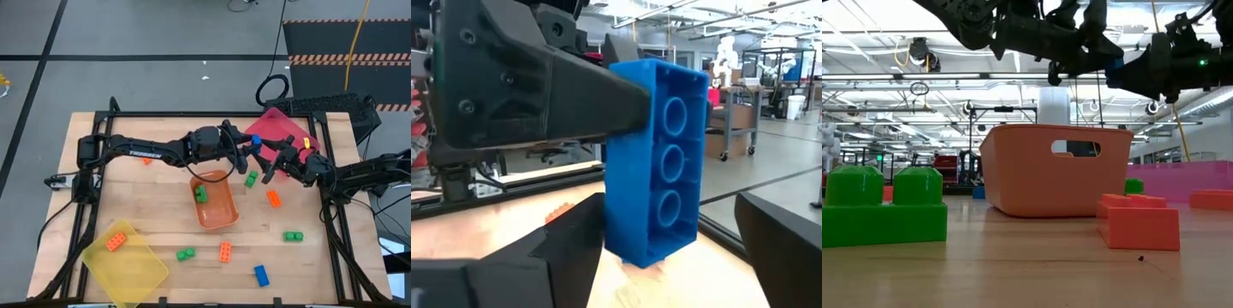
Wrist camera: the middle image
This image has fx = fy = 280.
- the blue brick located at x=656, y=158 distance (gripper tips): 3.0 cm
